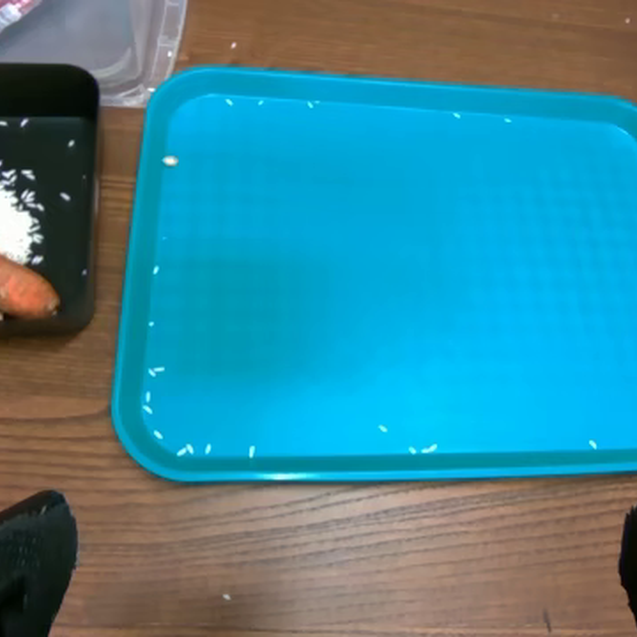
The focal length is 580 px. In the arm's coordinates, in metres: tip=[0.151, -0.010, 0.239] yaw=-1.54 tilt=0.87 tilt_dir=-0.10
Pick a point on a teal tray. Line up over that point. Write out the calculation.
Teal tray: at (422, 310)
Going straight down, the gripper lands at: (280, 552)
Error right in the picture ≈ 0.087 m
Error up in the picture ≈ 0.154 m
Picture right, in the arm's axes = (cos(yaw), sin(yaw)) = (cos(-1.54), sin(-1.54)) = (0.031, -1.000)
Picture up, in the arm's axes = (-sin(yaw), cos(yaw)) = (1.000, 0.031)
Move = error right * picture right + error up * picture up = 0.087 * (0.031, -1.000) + 0.154 * (1.000, 0.031) = (0.157, -0.082) m
Goal = tip + move = (0.151, -0.010) + (0.157, -0.082) = (0.308, -0.092) m
Distance to move = sqrt(0.157^2 + (-0.082)^2) = 0.177 m
Lined up before the move (within 0.02 m)? 0.177 >= 0.02, so no
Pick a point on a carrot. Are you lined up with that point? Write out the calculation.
Carrot: at (7, 283)
Going straight down, the gripper lands at: (280, 552)
Error right in the picture ≈ -0.164 m
Error up in the picture ≈ 0.141 m
Picture right, in the arm's axes = (cos(yaw), sin(yaw)) = (cos(-1.54), sin(-1.54)) = (0.031, -1.000)
Picture up, in the arm's axes = (-sin(yaw), cos(yaw)) = (1.000, 0.031)
Move = error right * picture right + error up * picture up = -0.164 * (0.031, -1.000) + 0.141 * (1.000, 0.031) = (0.136, 0.168) m
Goal = tip + move = (0.151, -0.010) + (0.136, 0.168) = (0.287, 0.158) m
Distance to move = sqrt(0.136^2 + 0.168^2) = 0.216 m
Lined up (within 0.02 m)? 0.216 >= 0.02, so no
